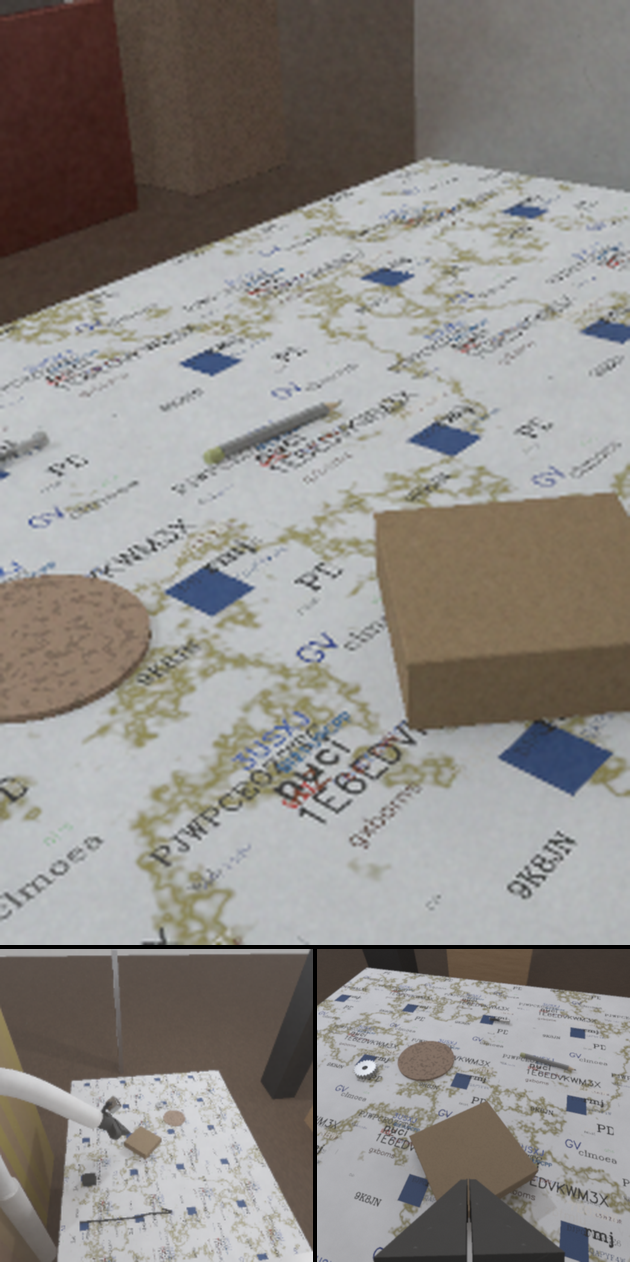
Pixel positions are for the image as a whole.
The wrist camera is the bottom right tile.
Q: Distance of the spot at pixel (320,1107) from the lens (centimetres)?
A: 31.9 centimetres
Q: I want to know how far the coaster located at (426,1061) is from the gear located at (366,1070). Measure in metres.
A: 0.098 metres
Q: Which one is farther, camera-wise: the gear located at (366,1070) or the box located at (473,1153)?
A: The gear
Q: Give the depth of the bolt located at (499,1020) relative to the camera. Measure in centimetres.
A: 43.2 centimetres
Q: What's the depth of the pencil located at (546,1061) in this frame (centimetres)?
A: 36.0 centimetres
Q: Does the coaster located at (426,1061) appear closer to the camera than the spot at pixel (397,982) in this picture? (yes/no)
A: Yes
